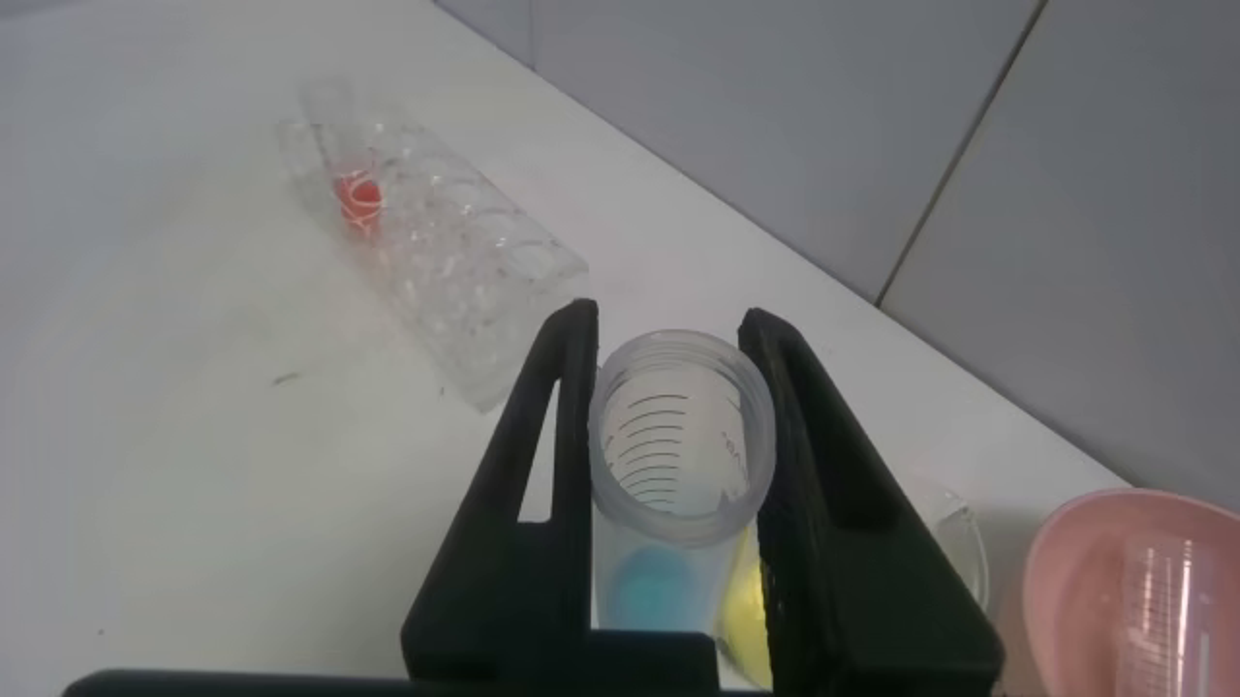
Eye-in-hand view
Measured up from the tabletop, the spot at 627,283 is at 0.0 cm.
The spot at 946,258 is 6.3 cm above the tabletop.
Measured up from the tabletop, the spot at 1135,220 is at 13.6 cm.
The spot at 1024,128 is 15.3 cm above the tabletop.
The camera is 31.9 cm above the tabletop.
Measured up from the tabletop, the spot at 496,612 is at 24.9 cm.
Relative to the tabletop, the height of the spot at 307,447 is 0.0 cm.
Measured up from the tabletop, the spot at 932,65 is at 16.2 cm.
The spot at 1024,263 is 8.7 cm above the tabletop.
